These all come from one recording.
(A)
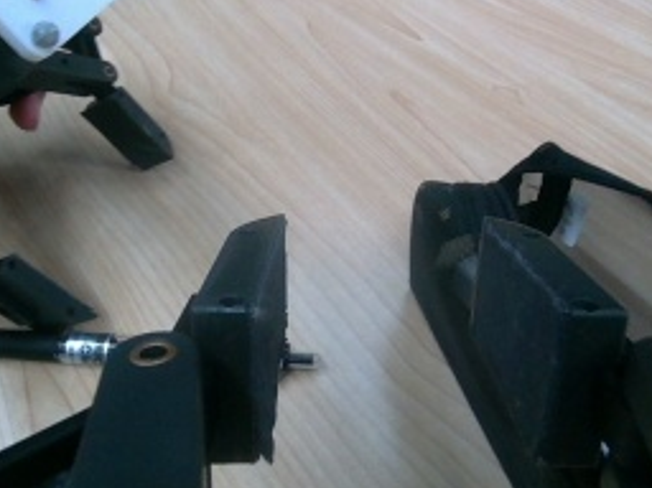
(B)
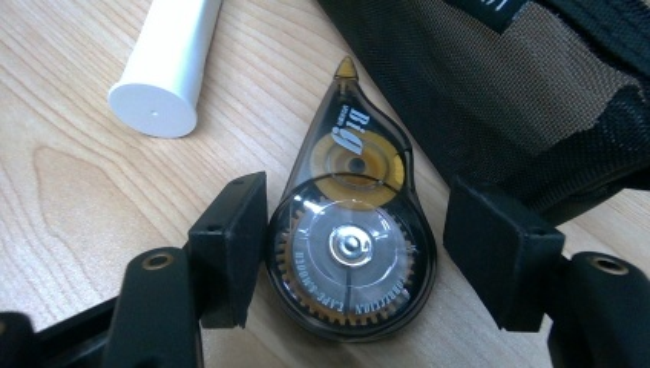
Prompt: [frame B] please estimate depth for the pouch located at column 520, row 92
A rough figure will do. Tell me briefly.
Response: About 75 millimeters from the camera.

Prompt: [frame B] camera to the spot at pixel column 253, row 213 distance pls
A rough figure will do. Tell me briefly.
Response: The spot at pixel column 253, row 213 sits about 80 millimeters away.

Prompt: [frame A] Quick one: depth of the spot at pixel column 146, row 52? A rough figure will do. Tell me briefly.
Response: 345 millimeters, roughly.

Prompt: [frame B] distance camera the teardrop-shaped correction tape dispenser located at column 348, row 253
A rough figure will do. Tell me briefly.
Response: The depth is 81 millimeters.

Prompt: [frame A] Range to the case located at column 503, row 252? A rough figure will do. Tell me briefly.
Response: I'd estimate 92 millimeters.

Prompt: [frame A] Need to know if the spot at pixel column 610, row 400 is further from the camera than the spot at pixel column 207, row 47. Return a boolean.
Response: false

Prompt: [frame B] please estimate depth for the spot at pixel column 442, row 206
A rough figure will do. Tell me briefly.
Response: It's about 116 millimeters away.

